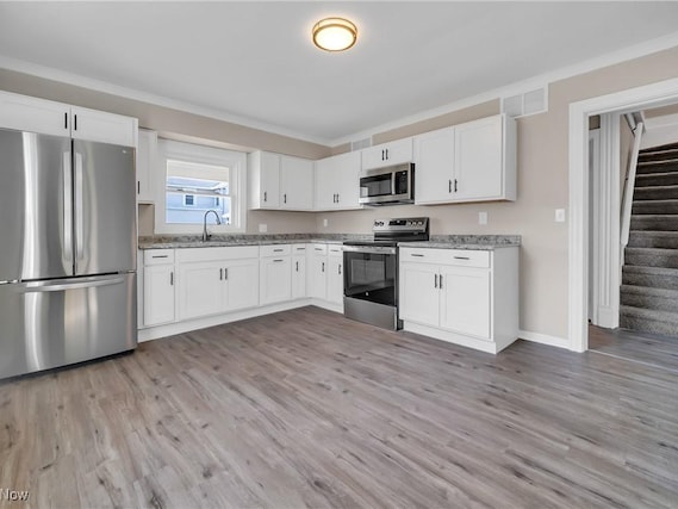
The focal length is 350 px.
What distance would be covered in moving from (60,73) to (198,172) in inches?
62.2

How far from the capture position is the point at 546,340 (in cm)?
322

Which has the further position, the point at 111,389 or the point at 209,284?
the point at 209,284

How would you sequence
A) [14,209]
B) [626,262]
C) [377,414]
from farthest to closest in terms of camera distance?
[626,262] → [14,209] → [377,414]

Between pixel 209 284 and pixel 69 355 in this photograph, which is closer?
pixel 69 355

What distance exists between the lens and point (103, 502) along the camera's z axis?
4.52 feet

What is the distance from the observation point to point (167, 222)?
4.07 metres

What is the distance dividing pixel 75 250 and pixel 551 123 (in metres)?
4.18

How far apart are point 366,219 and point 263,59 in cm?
254

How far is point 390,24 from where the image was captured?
2.38 metres

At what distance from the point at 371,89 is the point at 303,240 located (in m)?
2.19

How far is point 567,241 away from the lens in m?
3.07

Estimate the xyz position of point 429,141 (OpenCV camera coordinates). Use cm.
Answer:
(98, -123, 375)

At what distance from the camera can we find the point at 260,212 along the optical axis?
489 centimetres

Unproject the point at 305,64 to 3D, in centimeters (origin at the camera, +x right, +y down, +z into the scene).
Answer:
(-28, -162, 296)

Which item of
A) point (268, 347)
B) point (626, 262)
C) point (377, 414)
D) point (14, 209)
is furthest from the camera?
point (626, 262)

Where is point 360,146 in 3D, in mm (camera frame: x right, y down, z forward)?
(309, -1551, 4954)

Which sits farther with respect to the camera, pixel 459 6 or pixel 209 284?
pixel 209 284

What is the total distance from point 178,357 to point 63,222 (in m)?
1.37

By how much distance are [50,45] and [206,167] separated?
1912 millimetres

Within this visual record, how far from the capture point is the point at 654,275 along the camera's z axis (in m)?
3.86

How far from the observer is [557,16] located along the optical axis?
90.0 inches

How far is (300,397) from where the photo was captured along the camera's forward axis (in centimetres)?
225
